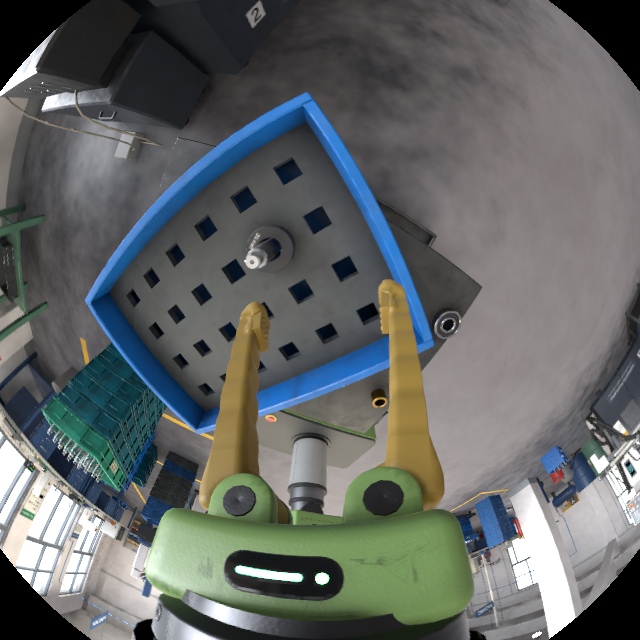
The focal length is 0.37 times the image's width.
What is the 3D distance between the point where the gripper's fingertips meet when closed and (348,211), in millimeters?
135

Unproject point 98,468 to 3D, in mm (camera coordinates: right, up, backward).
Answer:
(-845, -566, -485)

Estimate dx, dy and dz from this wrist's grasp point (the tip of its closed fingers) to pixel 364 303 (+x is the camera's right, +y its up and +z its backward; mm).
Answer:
(54, 11, -121)

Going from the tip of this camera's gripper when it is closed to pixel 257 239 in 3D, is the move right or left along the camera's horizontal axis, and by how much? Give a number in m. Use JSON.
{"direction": "left", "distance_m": 0.070}

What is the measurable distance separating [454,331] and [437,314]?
46 mm

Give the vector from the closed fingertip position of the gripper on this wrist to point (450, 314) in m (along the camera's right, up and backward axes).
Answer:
(0.206, -0.001, -0.165)

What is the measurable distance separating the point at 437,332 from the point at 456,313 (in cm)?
4.4

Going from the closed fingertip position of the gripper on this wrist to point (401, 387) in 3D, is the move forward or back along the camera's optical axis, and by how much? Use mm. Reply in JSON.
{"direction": "back", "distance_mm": 97}

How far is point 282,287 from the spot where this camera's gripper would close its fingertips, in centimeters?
12.6

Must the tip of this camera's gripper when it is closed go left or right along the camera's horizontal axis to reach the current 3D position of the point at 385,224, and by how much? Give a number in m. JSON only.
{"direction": "right", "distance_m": 0.060}

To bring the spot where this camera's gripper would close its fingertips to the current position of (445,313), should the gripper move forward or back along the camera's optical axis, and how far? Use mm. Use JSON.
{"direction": "forward", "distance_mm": 163}

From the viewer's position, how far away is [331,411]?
0.454 metres

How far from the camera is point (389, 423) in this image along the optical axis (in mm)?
65

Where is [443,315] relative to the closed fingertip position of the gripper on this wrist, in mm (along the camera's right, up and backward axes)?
(193, -3, -165)

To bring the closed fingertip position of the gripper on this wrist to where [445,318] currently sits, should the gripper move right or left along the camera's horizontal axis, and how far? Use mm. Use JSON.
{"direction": "right", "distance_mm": 199}

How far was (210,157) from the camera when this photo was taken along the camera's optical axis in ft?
0.574

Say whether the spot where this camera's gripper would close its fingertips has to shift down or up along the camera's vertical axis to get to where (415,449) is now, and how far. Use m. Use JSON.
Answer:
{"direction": "down", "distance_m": 0.044}

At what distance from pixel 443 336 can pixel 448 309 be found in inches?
1.85

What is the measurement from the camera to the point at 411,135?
65.3cm

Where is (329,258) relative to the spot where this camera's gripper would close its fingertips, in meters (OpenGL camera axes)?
(0.009, 0.061, -0.096)
